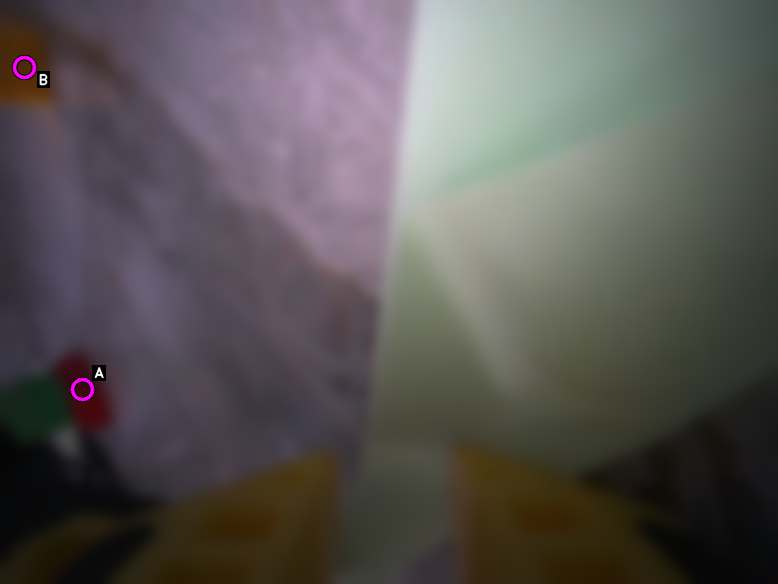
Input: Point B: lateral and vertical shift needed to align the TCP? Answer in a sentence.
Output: Aligning the claw with point B in the gripper's frame takes 172mm to the left and 73mm up.
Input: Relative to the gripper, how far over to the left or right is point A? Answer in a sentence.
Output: I need to move sideways to line up with point A, and the move is 219mm to the left.
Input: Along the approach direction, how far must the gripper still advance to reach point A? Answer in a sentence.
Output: The approach depth from the fingertips to point A is about 203mm.
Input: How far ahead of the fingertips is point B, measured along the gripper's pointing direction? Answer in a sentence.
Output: To be level with point B, the gripper must still advance 175mm.
